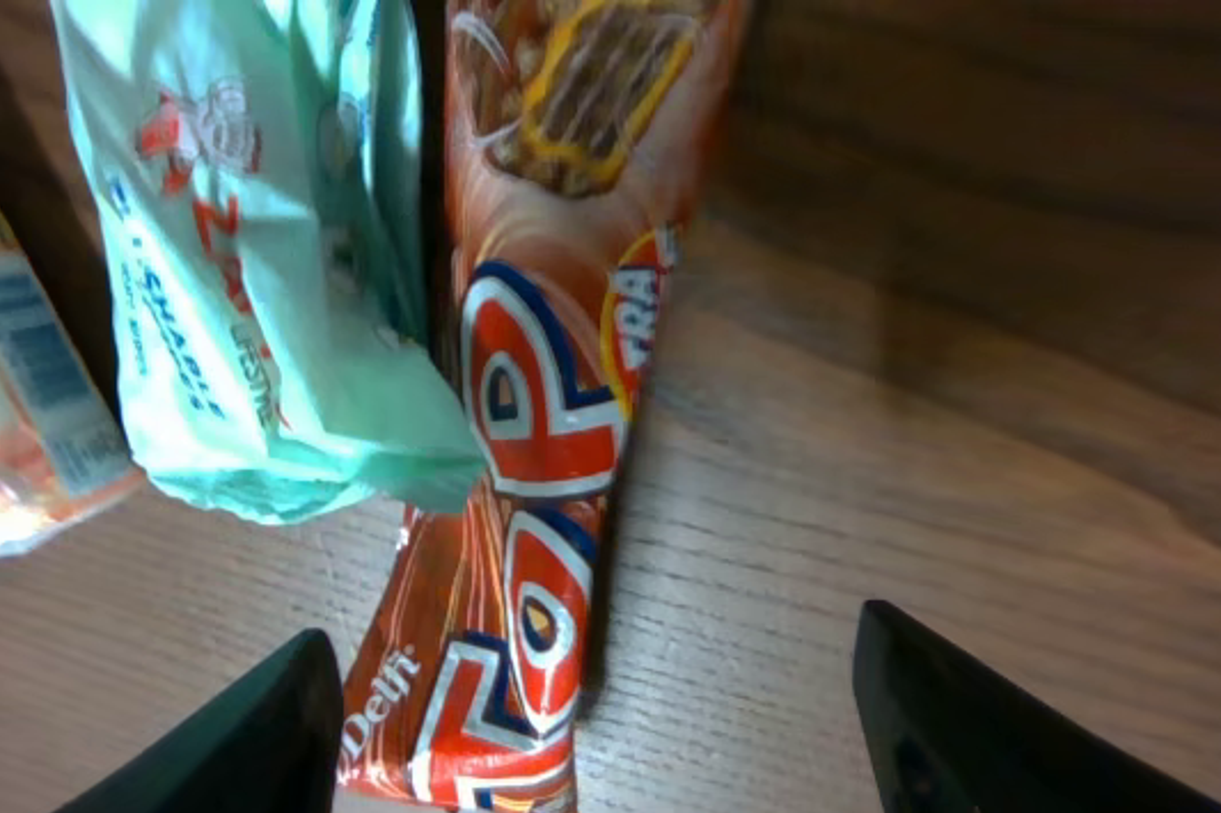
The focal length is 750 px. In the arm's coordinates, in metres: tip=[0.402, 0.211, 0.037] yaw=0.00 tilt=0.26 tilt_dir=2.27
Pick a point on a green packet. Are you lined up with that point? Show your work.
Green packet: pixel (243, 99)
Where the gripper would land: (585, 643)
Error right in the picture: about -0.044 m
Error up in the picture: about 0.072 m
Picture right, in the arm's axes = (cos(yaw), sin(yaw)) = (cos(0.00), sin(0.00)) = (1.000, 0.000)
Picture up, in the arm's axes = (-sin(yaw), cos(yaw)) = (0.000, 1.000)
Move = error right * picture right + error up * picture up = -0.044 * (1.000, 0.000) + 0.072 * (0.000, 1.000) = (-0.044, 0.072) m
Goal = tip + move = (0.402, 0.211) + (-0.044, 0.072) = (0.358, 0.283) m
Length of the move = sqrt((-0.044)^2 + 0.072^2) = 0.084 m
Lined up (within 0.02 m)? 0.084 >= 0.02, so no
